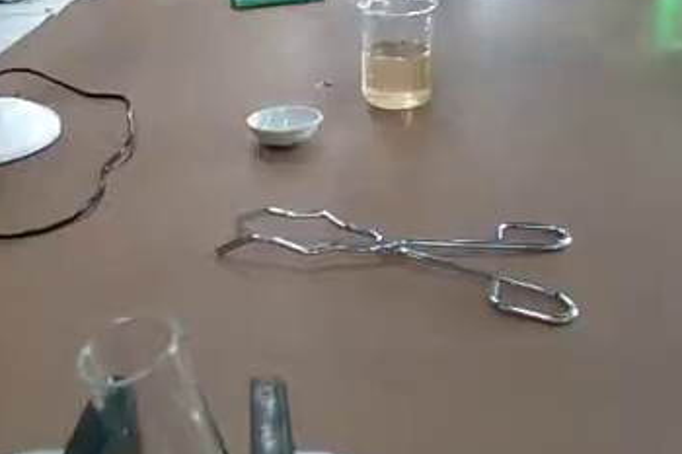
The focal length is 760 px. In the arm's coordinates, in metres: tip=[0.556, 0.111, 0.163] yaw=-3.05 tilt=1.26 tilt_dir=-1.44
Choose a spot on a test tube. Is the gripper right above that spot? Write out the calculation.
Test tube: at (162, 445)
Spot straight below the gripper: (193, 417)
Offset right in the image: about -0.003 m
Offset up in the image: about -0.019 m
Image right, in the arm's axes = (cos(yaw), sin(yaw)) = (cos(-3.05), sin(-3.05)) = (-0.996, -0.091)
Image up, in the arm's axes = (-sin(yaw), cos(yaw)) = (0.091, -0.996)
Move = offset right * image right + offset up * image up = -0.003 * (-0.996, -0.091) + (-0.019) * (0.091, -0.996) = (0.001, 0.019) m
Target = tip + move = (0.556, 0.111) + (0.001, 0.019) = (0.557, 0.130) m
Distance to move = sqrt(0.001^2 + 0.019^2) = 0.019 m
Lined up (within 0.02 m)? 0.019 < 0.02, so yes
